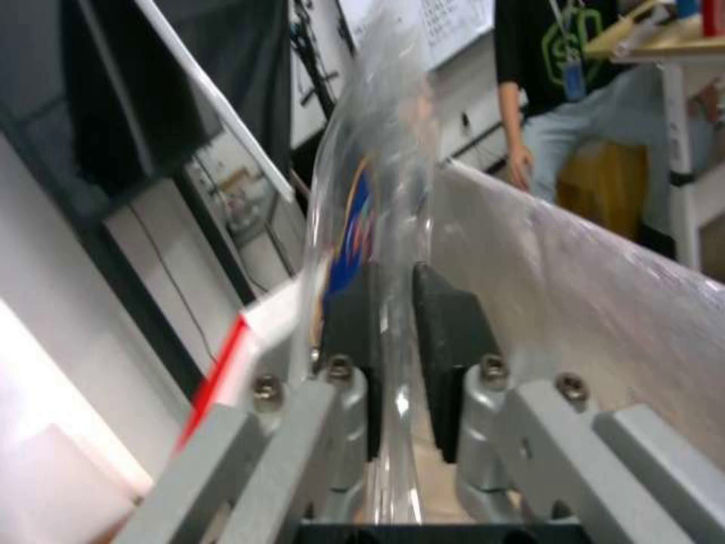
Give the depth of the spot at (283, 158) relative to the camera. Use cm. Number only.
120.4
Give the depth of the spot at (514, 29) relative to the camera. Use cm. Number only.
143.3
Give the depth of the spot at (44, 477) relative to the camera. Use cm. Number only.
66.9
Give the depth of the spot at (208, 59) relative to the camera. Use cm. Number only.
101.4
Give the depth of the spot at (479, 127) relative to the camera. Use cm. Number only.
280.2
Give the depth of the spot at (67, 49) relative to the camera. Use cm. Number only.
73.9
